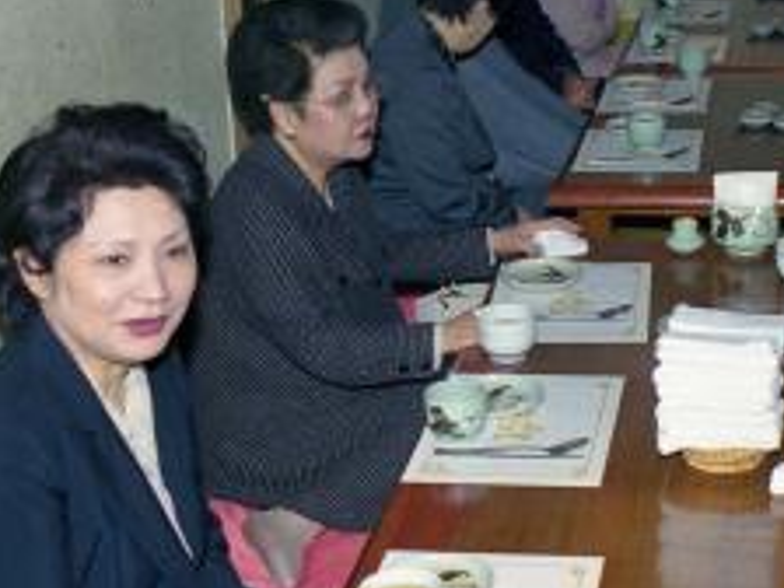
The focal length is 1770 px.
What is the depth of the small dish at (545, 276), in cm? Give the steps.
Endpoints: (498, 274), (581, 274)
Physical size ≈ 14.0 cm
Size in pixels = 581 - 498 = 83 px
Distance = focal length × physical size / size in pixels = 1770 × 14.0 / 83 = 298.6 cm
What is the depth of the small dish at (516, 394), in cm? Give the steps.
Endpoints: (486, 394), (546, 393)
Physical size ≈ 8.4 cm
Size in pixels = √((546 - 486)² + (394 - 393)²) = 60 px
Distance = focal length × physical size / size in pixels = 1770 × 8.4 / 60 = 247.8 cm
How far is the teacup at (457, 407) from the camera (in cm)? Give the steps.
Endpoints: (457, 374), (457, 440)
Physical size ≈ 8.6 cm
Size in pixels = 440 - 374 = 66 px
Distance = focal length × physical size / size in pixels = 1770 × 8.6 / 66 = 230.6 cm
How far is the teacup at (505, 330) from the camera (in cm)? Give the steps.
Endpoints: (506, 302), (506, 365)
Physical size ≈ 9.1 cm
Size in pixels = 365 - 302 = 63 px
Distance = focal length × physical size / size in pixels = 1770 × 9.1 / 63 = 255.7 cm
